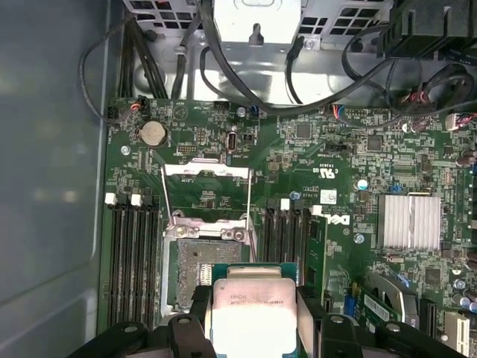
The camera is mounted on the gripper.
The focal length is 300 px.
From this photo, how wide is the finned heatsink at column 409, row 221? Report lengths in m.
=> 0.047 metres
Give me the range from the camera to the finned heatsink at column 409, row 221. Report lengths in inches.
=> 8.9 inches
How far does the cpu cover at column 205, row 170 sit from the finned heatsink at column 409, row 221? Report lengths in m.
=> 0.165 metres
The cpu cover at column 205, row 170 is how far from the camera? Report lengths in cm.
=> 24.3 centimetres
